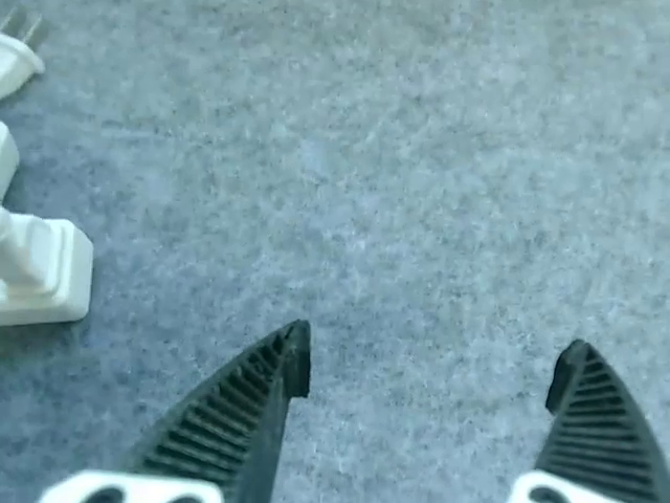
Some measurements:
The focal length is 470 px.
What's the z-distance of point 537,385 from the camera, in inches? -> 6.4
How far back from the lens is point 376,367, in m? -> 0.159
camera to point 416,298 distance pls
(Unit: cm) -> 16.7
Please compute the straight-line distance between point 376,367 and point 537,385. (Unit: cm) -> 5.5
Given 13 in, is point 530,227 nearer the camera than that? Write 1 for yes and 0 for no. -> 1
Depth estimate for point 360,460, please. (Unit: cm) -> 15.0
